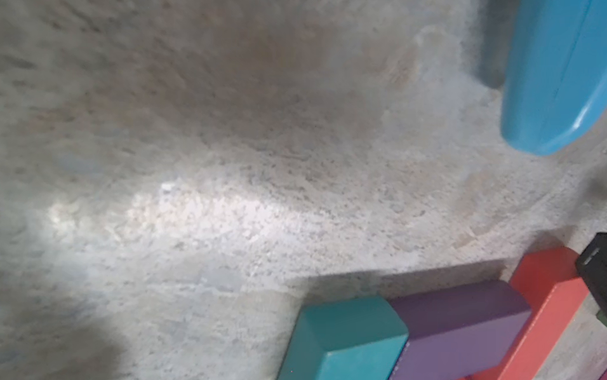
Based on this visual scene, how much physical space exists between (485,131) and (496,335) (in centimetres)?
7.3

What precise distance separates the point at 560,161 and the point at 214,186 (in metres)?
0.116

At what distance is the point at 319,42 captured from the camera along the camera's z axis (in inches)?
3.08

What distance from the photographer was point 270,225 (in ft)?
0.319

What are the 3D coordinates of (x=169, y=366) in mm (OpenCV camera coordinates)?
(-33, 40, 107)

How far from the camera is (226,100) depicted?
0.076 metres

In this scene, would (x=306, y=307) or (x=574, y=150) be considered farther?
(x=574, y=150)

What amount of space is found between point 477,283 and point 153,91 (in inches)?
5.08

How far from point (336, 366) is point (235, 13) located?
0.085 meters

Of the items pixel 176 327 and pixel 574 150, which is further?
pixel 574 150

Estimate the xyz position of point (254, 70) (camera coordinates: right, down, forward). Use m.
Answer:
(-0.009, -0.020, 0.076)

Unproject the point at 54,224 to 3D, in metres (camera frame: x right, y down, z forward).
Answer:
(-0.043, 0.005, 0.074)

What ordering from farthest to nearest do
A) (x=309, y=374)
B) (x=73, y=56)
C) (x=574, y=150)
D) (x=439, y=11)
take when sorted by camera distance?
(x=574, y=150) → (x=309, y=374) → (x=439, y=11) → (x=73, y=56)

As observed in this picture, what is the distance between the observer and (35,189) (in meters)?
0.070

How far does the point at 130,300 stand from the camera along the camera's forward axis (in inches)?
3.57

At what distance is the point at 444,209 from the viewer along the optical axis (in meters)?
0.124

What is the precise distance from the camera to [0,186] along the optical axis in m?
0.067

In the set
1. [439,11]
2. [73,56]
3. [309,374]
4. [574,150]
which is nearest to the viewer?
[73,56]

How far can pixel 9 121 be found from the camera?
0.205ft

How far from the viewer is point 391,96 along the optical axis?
9.3cm

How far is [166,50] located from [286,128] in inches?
1.08

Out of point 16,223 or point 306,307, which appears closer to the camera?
point 16,223

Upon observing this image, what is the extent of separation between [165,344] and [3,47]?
69mm
